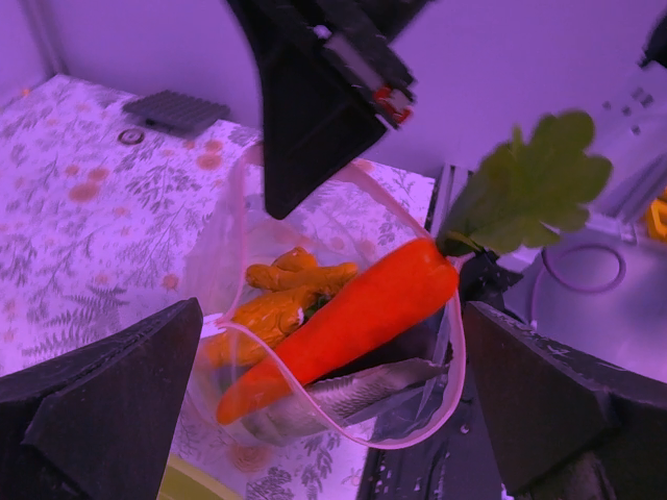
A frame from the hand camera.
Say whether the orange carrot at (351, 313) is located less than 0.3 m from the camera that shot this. Yes
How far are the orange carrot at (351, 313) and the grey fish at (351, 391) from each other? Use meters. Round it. 0.05
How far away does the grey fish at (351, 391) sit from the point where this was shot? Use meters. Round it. 0.26
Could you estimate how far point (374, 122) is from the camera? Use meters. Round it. 0.21
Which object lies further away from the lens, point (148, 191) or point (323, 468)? point (148, 191)
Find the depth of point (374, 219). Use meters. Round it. 0.66
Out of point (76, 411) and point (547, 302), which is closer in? point (76, 411)
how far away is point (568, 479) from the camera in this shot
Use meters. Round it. 0.08
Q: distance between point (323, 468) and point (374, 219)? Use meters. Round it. 0.35
